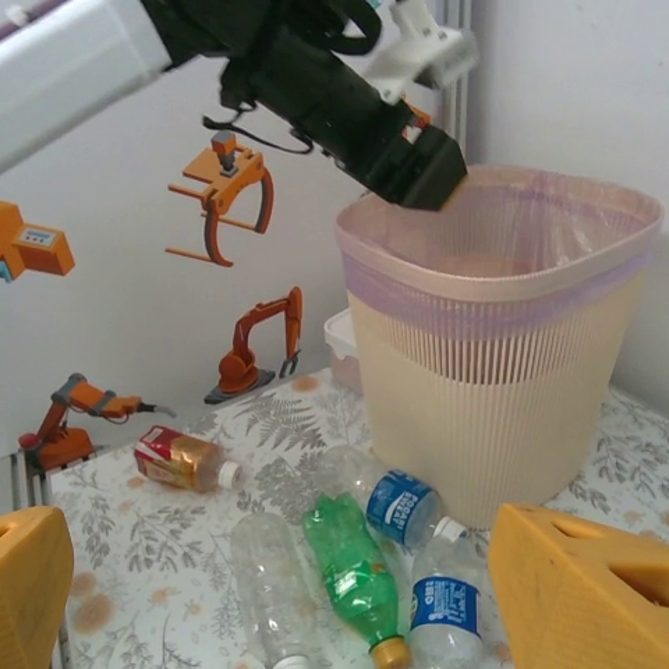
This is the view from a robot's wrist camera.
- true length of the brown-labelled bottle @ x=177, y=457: 13.7cm
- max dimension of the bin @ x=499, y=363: 35.1cm
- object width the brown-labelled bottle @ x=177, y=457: 6.1cm
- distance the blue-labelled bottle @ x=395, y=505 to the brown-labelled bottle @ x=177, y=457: 25.7cm
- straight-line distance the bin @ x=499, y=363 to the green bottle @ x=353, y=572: 22.3cm
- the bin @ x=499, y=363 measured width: 24.9cm
